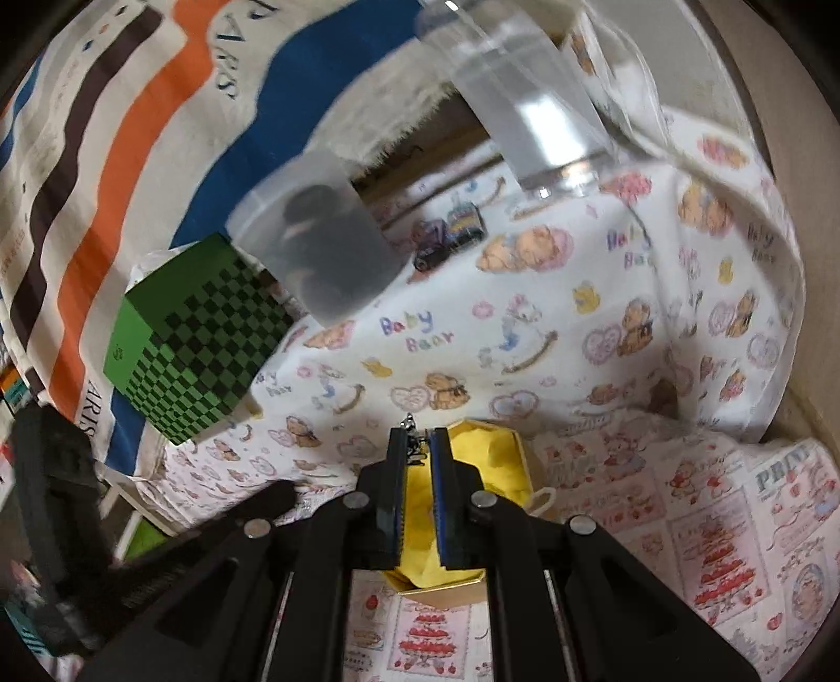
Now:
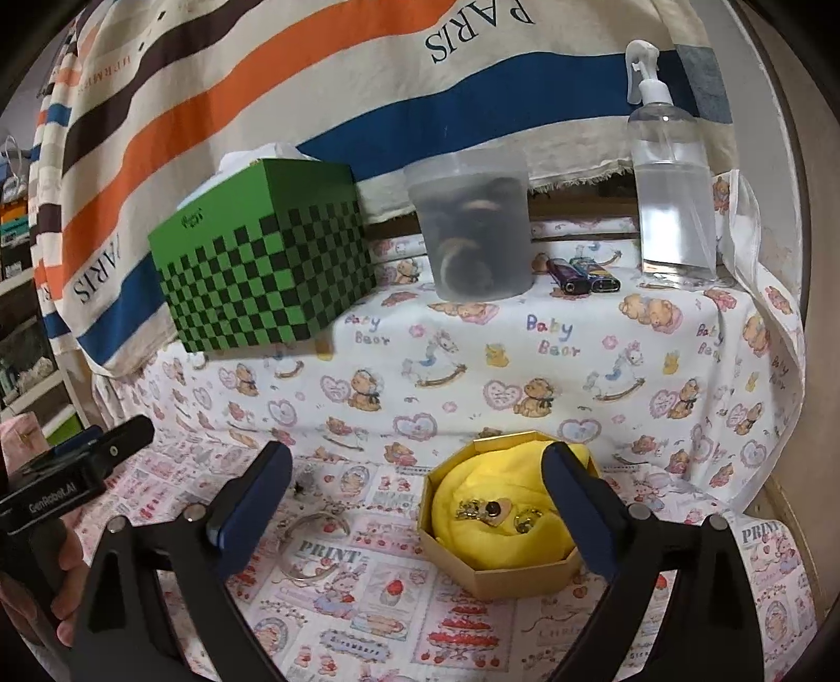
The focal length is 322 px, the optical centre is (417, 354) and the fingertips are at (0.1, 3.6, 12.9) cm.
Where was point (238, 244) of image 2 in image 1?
[150, 361]
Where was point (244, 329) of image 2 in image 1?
[194, 418]
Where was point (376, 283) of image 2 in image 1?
[293, 320]
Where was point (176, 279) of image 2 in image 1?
[136, 397]
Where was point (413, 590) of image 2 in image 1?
[385, 603]
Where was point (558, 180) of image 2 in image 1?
[384, 144]
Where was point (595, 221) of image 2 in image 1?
[461, 157]
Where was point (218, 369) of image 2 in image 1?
[205, 448]
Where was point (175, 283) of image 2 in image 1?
[138, 400]
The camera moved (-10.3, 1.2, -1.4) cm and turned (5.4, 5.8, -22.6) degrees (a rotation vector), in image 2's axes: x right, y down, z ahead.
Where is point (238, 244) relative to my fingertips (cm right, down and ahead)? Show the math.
In image 1: (150, 361)
Lens distortion: too large to triangulate
Depth ≈ 19.4 cm
Right of the camera ≈ -12.8 cm
Down from the camera ≈ -7.8 cm
Offset = (right, down, depth) - fingertips = (-12.8, -7.8, 19.4) - (0.1, 3.6, 12.9) = (-12.9, -11.4, 6.5) cm
If I closed now, would that point be between the fingertips? no
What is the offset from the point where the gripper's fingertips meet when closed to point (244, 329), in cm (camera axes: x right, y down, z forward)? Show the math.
In image 1: (194, 418)
Lens distortion: too large to triangulate
Depth ≈ 22.9 cm
Right of the camera ≈ -13.8 cm
Down from the camera ≈ -2.0 cm
Offset = (right, down, depth) - fingertips = (-13.8, -2.0, 22.9) - (0.1, 3.6, 12.9) = (-13.9, -5.6, 10.0) cm
If I closed now, would that point be between the fingertips? no
